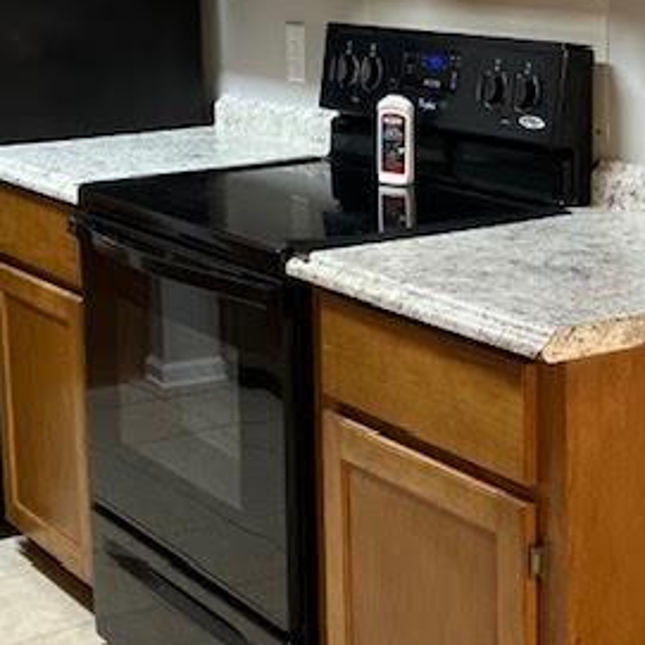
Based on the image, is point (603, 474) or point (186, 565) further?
point (186, 565)

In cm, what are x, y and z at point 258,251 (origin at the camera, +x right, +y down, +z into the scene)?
(-10, -11, 249)

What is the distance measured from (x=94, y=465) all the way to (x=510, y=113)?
1.05m

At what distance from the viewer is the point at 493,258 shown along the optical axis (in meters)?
2.36

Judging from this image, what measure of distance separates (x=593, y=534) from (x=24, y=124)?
6.55 feet

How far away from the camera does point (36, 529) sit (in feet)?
11.7

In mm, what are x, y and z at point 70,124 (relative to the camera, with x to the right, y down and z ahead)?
(-560, -439, 3675)

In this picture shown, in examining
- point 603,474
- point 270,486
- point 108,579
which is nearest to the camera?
point 603,474

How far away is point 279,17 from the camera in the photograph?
359cm

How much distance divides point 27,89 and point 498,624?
192 centimetres

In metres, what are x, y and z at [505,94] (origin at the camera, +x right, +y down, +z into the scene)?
(0.31, -0.39, 2.78)

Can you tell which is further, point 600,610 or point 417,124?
point 417,124

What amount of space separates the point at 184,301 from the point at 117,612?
2.38ft

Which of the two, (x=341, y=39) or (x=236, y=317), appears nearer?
(x=236, y=317)

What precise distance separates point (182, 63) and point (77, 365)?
0.88 meters

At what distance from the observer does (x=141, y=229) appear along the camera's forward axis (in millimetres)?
2826

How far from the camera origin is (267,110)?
3.63 metres

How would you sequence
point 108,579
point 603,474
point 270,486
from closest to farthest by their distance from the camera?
1. point 603,474
2. point 270,486
3. point 108,579

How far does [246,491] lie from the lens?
2.64 m

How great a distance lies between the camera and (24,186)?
3326 millimetres

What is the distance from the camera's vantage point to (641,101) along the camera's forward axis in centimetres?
263

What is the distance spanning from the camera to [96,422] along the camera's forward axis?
3126 mm

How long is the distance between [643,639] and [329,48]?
1.53m
